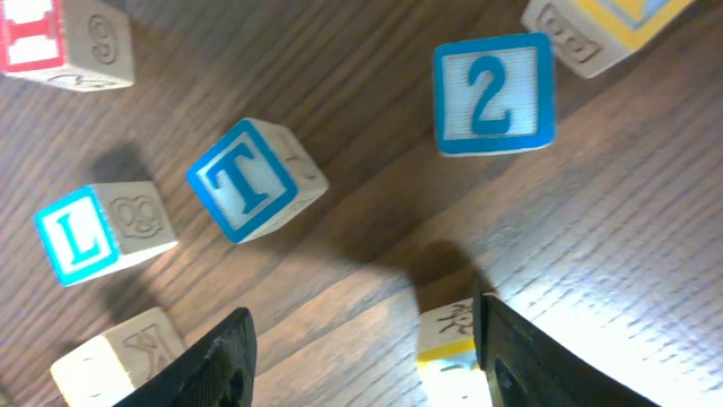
Prompt: Does the white-faced cube at (66, 50) appear to the left or to the right of the patterned cube at (493, 71) in the frame?
Response: left

Prompt: In this image, which way should the gripper move vertically to get closer to the white-faced cube at (66, 50)? Answer up or down.
Response: up

